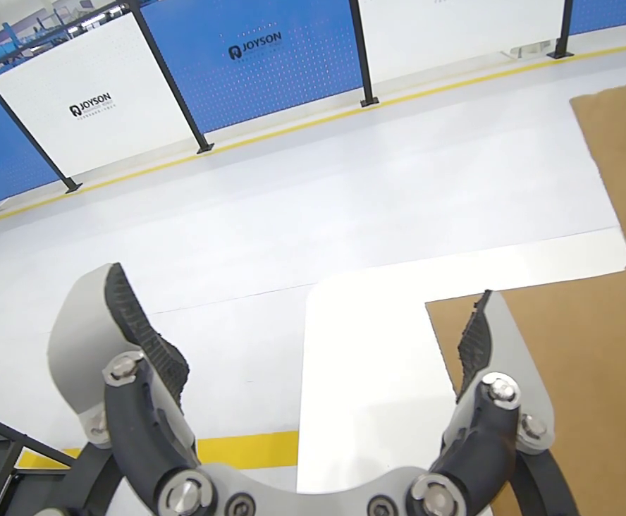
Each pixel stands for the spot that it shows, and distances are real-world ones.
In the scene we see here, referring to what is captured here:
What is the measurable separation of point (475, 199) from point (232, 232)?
4.023 ft

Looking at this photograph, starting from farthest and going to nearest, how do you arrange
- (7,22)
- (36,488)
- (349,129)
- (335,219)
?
(7,22) → (349,129) → (335,219) → (36,488)

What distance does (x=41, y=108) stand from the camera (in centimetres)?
272.0

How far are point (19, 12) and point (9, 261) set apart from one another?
3286 millimetres

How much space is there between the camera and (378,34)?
7.949ft

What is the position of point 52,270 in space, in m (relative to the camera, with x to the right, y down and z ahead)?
(-1.692, 0.076, 2.102)

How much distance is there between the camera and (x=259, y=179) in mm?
2251

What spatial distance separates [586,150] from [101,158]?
355.1 centimetres

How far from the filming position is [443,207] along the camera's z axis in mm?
1552

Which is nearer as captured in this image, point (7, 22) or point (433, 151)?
point (433, 151)

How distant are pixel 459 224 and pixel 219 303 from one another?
1.097 m

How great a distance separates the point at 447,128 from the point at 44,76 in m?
3.034

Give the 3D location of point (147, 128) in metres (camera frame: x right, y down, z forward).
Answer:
(-1.410, -1.105, 2.867)

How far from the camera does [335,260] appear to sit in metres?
1.492

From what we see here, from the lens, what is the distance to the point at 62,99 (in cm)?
268.3

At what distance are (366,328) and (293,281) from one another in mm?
1076

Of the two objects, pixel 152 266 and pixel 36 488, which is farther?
pixel 152 266

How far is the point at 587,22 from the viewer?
2313mm

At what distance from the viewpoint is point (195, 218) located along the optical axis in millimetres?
2098

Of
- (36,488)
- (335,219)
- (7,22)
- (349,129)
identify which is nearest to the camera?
(36,488)

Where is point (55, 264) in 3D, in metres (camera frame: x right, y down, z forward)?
(-1.706, 0.040, 2.148)

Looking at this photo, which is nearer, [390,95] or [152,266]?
[152,266]

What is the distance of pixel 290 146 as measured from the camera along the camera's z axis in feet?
8.279
